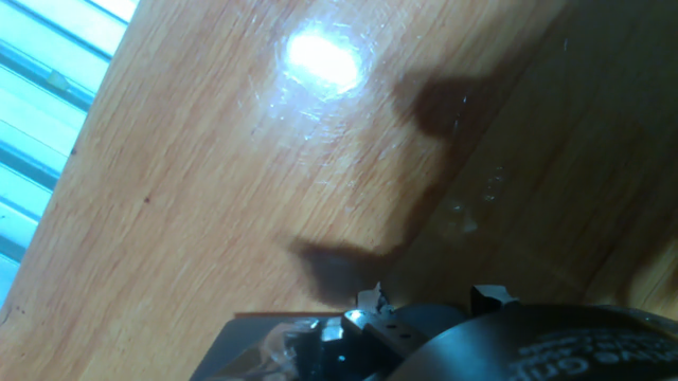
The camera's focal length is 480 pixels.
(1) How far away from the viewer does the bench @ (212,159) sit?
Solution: Its depth is about 23.0 cm.
